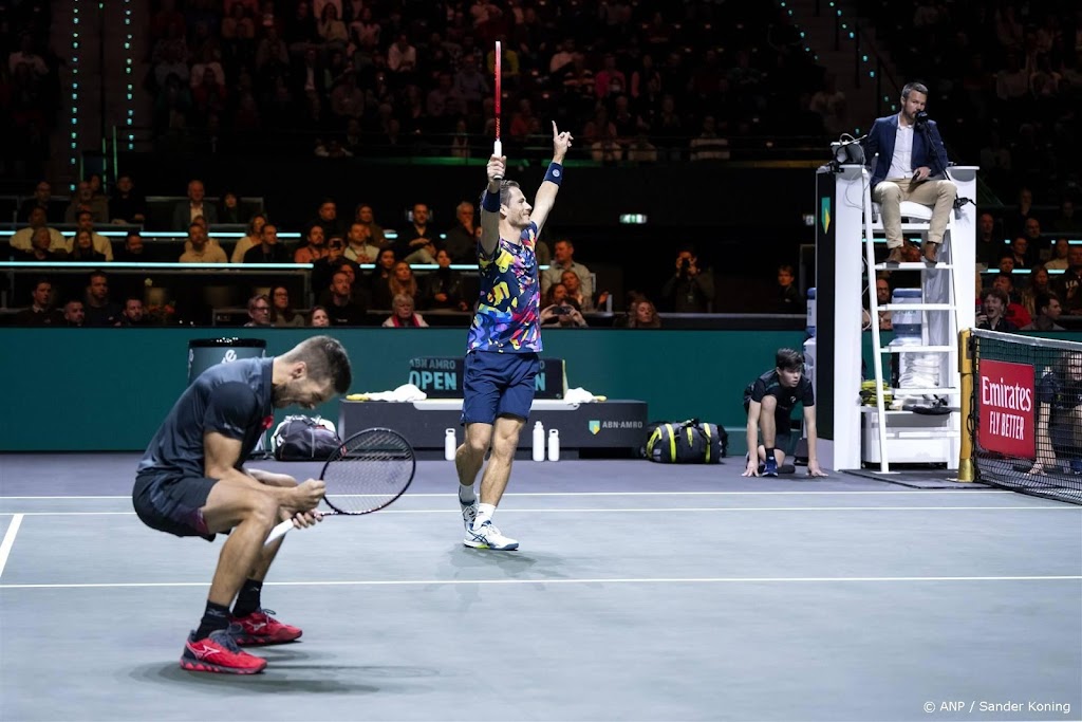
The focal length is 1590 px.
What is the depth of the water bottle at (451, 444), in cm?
1530.1
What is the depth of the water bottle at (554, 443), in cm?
1541.4
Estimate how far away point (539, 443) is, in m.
15.39
